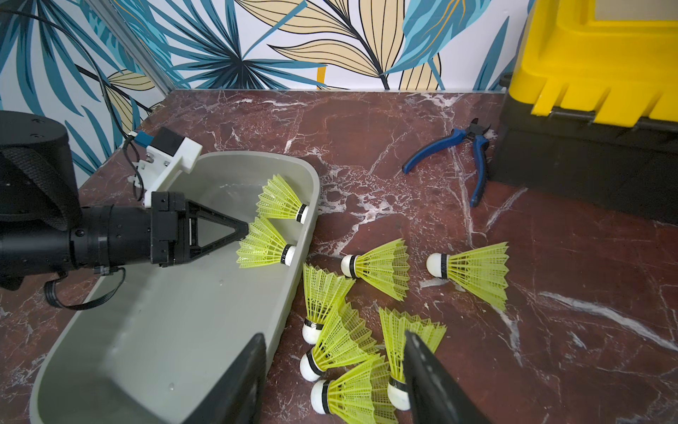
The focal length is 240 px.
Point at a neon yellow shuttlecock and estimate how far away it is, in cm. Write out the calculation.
Location: (326, 287)
Endpoints: (305, 341), (329, 272)
Apparent size = √((329 - 305)² + (341 - 272)²) = 73 px
Real size ≈ 7.6 cm
Distance = focal length × real size / apparent size = 240 × 7.6 / 73 = 25.0 cm
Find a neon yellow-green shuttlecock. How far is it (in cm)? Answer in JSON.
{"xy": [265, 248], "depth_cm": 30.9}
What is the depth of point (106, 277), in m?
0.310
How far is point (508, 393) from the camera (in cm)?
22.1
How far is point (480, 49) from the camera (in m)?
0.413
